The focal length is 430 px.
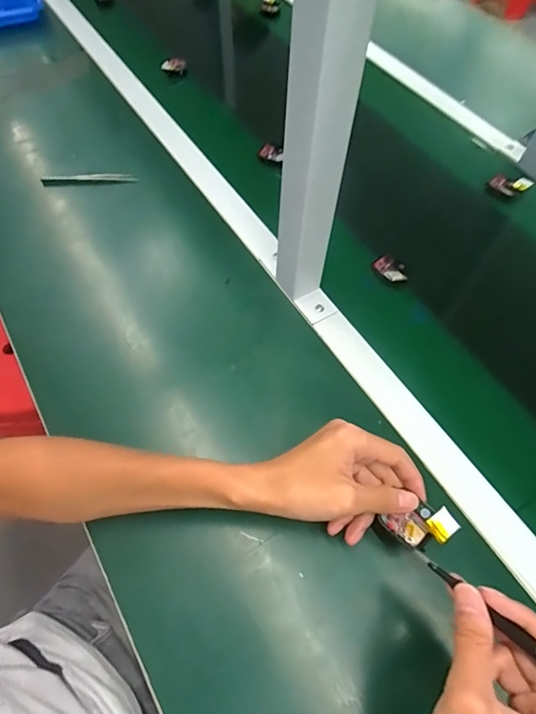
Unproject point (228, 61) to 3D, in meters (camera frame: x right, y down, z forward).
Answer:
(-0.114, -0.860, 1.259)

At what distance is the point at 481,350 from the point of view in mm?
918

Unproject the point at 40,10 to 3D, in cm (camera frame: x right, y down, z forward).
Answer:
(-42.0, -64.0, 79.8)

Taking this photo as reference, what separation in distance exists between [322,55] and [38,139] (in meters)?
0.527

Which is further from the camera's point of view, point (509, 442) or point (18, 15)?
point (18, 15)

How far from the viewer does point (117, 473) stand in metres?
0.350

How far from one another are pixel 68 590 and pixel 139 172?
1.889 ft

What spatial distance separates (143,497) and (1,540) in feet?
3.528

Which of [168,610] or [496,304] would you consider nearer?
[168,610]

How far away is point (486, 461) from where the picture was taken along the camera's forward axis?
53.3 centimetres

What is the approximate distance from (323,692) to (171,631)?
128 mm

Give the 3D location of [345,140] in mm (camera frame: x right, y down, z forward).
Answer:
(65, -182, 364)

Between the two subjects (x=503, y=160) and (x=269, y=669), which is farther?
(x=503, y=160)

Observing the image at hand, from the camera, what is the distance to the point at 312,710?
13.09 inches

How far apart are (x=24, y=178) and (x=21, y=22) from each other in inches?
15.90

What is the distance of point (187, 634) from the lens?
1.177 feet

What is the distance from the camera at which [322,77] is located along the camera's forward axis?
30.2cm

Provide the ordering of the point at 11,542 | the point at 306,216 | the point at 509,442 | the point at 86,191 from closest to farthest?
the point at 306,216 → the point at 509,442 → the point at 86,191 → the point at 11,542

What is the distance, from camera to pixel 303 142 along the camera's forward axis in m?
0.351

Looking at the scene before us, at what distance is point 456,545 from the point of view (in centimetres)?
45.0

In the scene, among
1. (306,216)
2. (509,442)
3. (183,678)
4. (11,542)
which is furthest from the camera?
(11,542)

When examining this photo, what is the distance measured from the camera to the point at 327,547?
39.0cm

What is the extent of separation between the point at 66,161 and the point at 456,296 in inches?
28.78
